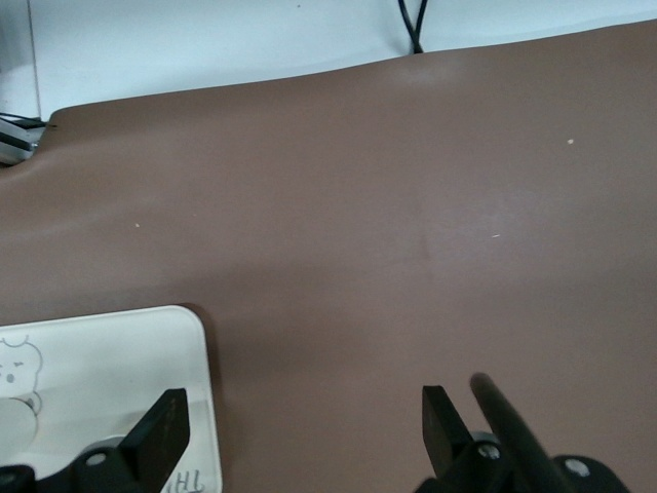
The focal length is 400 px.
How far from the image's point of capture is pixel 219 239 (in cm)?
42.6

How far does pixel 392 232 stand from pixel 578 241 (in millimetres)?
194

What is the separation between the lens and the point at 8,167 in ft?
1.425

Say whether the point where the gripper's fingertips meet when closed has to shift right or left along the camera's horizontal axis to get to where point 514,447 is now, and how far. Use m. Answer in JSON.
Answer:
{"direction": "right", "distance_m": 0.058}

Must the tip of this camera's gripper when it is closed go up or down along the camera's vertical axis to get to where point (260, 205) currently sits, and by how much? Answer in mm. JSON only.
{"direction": "up", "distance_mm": 105}

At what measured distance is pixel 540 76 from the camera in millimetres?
418

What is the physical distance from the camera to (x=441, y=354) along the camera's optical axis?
41.3 centimetres

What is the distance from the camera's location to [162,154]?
43.1 centimetres

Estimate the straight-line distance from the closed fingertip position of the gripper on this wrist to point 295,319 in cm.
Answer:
25.8

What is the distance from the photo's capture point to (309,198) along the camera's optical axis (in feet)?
1.389

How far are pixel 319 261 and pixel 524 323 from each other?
0.222m

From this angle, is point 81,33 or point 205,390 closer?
point 205,390

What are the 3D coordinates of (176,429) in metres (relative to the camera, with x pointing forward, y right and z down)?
(0.137, -0.054, 0.063)

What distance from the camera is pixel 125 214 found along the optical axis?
43.0 centimetres

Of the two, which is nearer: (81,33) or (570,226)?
(570,226)

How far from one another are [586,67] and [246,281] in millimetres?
426

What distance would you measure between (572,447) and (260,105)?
0.485m

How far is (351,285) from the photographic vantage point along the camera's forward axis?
41.9 cm

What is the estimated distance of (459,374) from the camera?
0.412 meters

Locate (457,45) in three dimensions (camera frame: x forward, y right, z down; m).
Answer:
(0.428, 0.137, -0.220)

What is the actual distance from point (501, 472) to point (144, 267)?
1.355 ft

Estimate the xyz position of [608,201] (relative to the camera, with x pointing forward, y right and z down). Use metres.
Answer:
(0.411, 0.290, -0.048)

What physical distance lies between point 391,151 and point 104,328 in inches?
14.17

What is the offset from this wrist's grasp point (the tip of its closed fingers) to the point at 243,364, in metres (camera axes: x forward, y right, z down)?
(0.257, -0.082, 0.063)

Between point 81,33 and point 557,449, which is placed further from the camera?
point 81,33
